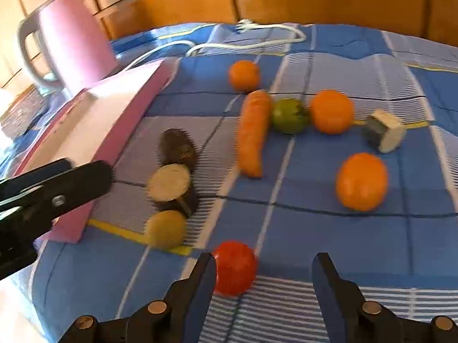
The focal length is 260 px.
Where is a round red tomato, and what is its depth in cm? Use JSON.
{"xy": [234, 268], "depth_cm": 12.7}
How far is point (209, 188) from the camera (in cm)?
19.4
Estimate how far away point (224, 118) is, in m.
0.256
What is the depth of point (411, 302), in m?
0.112
